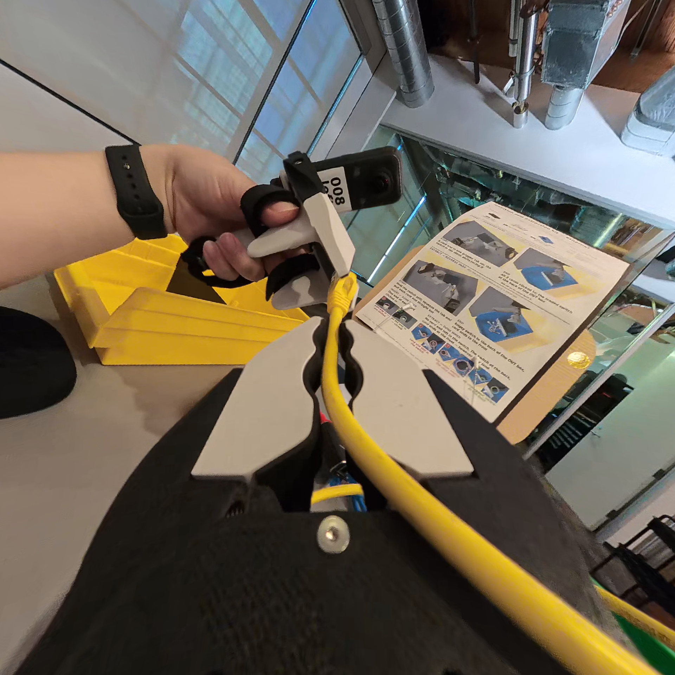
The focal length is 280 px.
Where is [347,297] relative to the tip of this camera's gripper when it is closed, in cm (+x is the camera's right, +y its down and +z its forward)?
(0.7, -1.5, 0.9)

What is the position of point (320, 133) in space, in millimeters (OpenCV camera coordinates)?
(-197, -2308, 3208)

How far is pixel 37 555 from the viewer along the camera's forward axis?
158 mm

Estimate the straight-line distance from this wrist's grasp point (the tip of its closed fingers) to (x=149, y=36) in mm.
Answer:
3034

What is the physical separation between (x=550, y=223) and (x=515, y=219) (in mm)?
4230

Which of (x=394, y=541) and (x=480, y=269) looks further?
(x=480, y=269)

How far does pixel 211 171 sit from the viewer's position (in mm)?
203

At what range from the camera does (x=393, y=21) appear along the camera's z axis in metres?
2.291

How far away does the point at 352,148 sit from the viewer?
323.9 centimetres

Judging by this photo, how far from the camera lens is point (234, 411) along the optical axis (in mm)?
80

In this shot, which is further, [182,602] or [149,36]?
[149,36]

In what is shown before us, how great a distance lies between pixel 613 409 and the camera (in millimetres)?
3732

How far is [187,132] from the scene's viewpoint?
94.79 inches

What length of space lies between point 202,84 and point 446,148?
7.562ft

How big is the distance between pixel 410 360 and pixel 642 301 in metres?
4.881

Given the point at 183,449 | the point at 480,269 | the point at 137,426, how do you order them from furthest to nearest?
the point at 480,269
the point at 137,426
the point at 183,449

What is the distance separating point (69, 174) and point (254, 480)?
25.0cm

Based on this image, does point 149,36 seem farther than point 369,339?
Yes

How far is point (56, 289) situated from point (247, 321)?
22.6cm

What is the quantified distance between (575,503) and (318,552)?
192.18 inches

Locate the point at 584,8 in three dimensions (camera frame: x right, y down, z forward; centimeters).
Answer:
(134.9, -180.1, 154.9)

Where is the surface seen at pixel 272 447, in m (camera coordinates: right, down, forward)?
(-0.016, 0.027, 0.070)

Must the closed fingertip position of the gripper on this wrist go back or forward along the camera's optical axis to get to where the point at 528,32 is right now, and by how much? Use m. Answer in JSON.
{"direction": "forward", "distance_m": 1.661}

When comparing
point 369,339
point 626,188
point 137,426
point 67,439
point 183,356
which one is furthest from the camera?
point 626,188

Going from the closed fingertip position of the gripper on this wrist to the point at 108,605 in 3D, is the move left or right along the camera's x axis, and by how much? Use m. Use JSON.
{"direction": "left", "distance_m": 0.033}

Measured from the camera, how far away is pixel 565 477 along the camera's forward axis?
374.8cm

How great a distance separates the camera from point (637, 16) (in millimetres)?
1996
